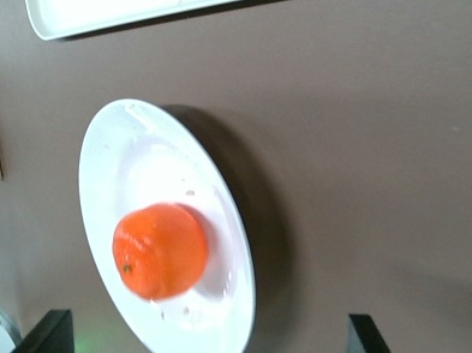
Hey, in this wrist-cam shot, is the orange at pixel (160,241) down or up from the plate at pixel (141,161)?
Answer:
Down
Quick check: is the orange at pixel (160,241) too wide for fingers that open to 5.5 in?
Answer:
No
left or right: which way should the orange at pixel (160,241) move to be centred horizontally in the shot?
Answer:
Right
